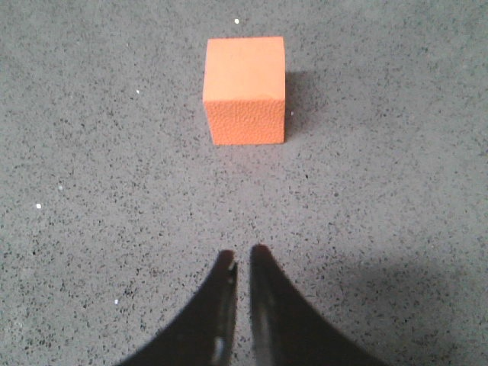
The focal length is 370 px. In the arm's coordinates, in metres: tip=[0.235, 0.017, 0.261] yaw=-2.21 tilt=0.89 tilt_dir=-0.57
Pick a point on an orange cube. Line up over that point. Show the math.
Orange cube: at (245, 68)
Where the gripper would land: (270, 339)
Gap right in the image ≈ -0.007 m
Gap up in the image ≈ 0.179 m
Image right, in the arm's axes = (cos(yaw), sin(yaw)) = (cos(-2.21), sin(-2.21)) = (-0.597, -0.803)
Image up, in the arm's axes = (-sin(yaw), cos(yaw)) = (0.803, -0.597)
Move = gap right × image right + gap up × image up = -0.007 × (-0.597, -0.803) + 0.179 × (0.803, -0.597) = (0.148, -0.101) m
Target = tip + move = (0.235, 0.017) + (0.148, -0.101) = (0.383, -0.084) m
Distance to move = √(0.148² + (-0.101)²) = 0.179 m
Lined up before moving (within 0.02 m)? 0.179 ≥ 0.02, so no
